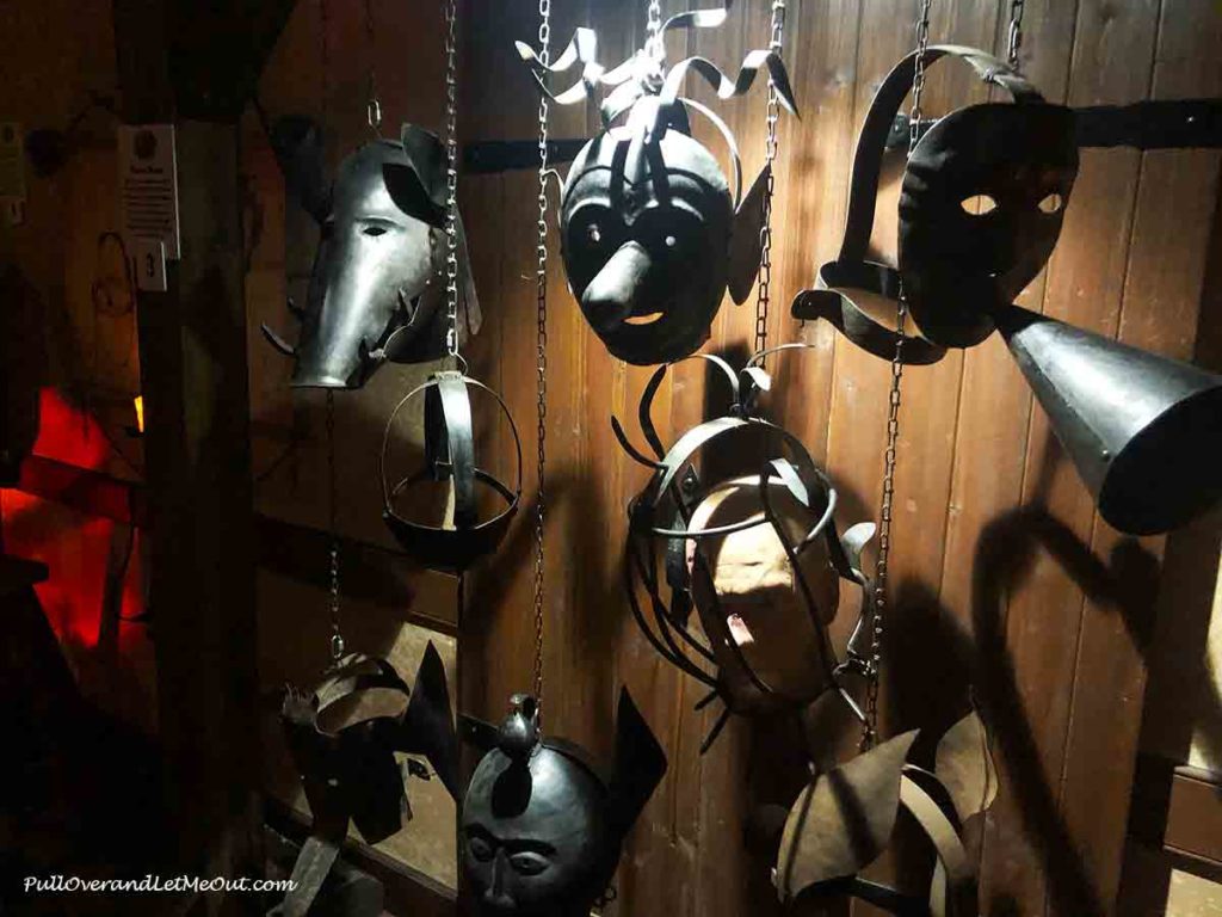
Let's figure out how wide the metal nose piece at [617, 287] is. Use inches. About 1.9 in.
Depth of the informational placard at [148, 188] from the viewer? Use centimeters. About 178.3 cm.
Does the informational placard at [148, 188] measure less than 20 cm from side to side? Yes.
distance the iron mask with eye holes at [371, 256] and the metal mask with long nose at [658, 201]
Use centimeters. About 39.5 cm.
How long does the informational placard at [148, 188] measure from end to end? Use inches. About 7.1 in.
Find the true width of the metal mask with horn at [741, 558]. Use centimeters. About 25.6 cm.
